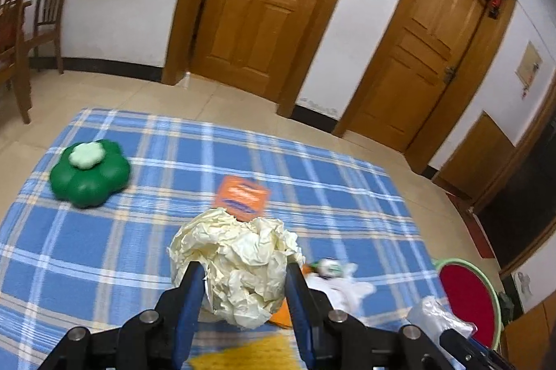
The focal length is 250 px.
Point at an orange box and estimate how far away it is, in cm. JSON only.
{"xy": [242, 198], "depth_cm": 22.4}
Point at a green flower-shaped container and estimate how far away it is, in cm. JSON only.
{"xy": [90, 173], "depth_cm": 21.5}
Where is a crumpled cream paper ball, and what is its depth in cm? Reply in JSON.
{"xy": [234, 245], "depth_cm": 11.3}
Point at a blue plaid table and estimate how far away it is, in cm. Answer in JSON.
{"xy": [86, 261], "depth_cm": 18.4}
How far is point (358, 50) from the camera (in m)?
1.31
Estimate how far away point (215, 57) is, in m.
1.75
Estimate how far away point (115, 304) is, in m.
0.17
